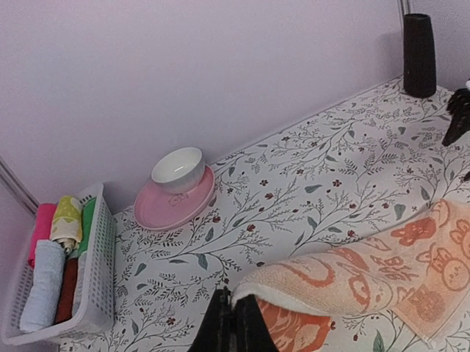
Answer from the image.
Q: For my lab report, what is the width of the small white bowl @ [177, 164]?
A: Approx. 10.5 centimeters
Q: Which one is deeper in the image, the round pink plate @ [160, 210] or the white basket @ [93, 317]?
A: The round pink plate
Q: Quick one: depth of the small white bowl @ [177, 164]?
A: Approx. 55.7 centimeters
